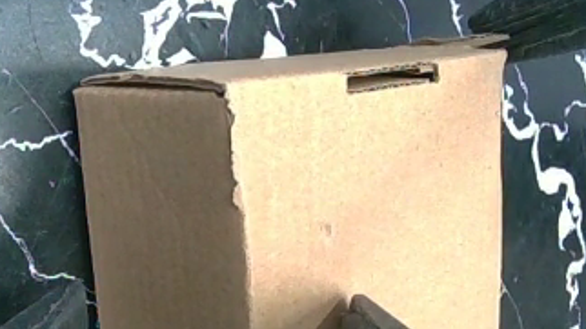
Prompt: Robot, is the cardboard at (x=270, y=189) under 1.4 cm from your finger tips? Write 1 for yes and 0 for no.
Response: 0

